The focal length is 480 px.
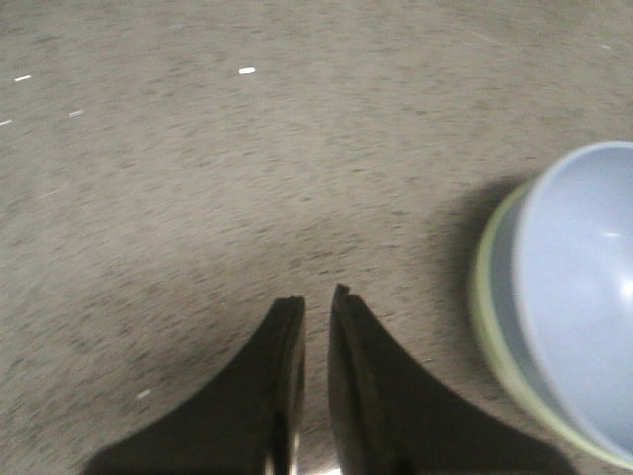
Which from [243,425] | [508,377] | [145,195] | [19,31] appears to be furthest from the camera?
[19,31]

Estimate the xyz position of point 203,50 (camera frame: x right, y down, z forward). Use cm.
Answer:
(-7.0, -10.1, 29.9)

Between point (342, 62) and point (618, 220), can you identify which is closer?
point (618, 220)

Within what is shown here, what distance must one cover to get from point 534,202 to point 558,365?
0.103 m

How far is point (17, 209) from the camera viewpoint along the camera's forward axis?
0.822 ft

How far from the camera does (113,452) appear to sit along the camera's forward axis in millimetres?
60

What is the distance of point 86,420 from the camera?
220mm

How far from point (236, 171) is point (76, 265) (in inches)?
3.72

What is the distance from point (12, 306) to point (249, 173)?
5.23 inches

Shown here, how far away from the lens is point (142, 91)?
0.284m

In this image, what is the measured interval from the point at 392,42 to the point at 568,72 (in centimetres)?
12.1

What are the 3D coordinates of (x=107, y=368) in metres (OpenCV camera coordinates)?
(-0.098, 0.072, 0.229)

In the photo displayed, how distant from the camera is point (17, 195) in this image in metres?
0.253

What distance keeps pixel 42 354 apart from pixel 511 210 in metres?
0.222

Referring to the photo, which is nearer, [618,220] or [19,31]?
[618,220]

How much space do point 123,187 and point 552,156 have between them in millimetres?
254

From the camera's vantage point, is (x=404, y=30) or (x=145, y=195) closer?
(x=145, y=195)

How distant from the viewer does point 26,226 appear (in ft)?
0.813

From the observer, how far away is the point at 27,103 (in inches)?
10.71

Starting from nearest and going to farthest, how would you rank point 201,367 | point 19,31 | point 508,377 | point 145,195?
point 508,377, point 201,367, point 145,195, point 19,31

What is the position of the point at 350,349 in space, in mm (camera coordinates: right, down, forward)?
(6, 26, 94)

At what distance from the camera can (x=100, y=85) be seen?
28.2 centimetres

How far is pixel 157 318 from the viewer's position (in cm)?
24.0
